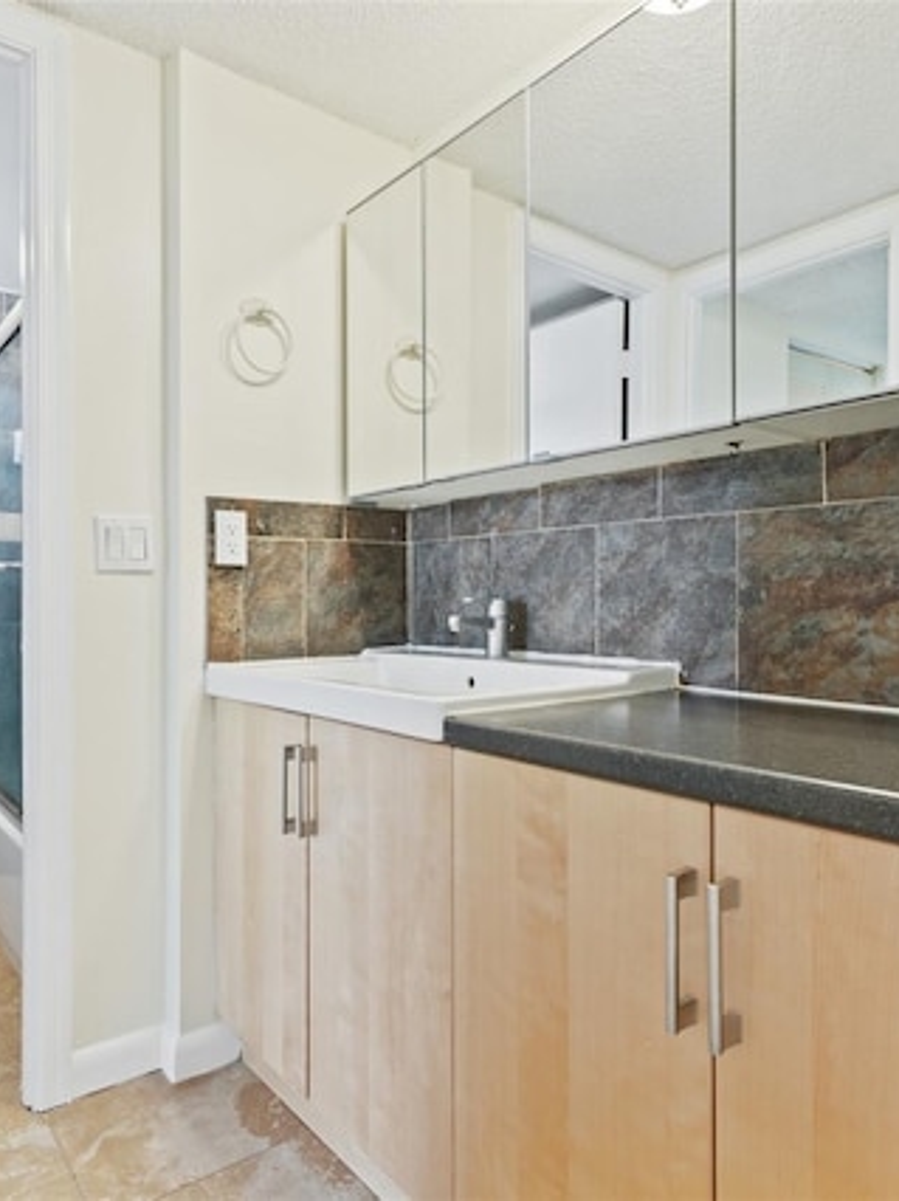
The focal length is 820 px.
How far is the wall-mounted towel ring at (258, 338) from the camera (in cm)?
188.6
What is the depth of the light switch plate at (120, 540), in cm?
173.4
